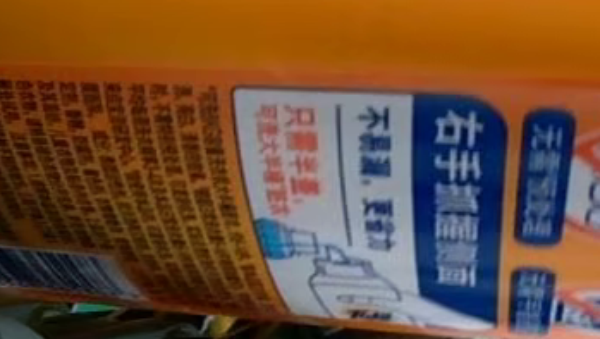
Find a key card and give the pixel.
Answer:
I can't tell, because I don't see any key card.
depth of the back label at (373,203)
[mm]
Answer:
About 98 millimeters.
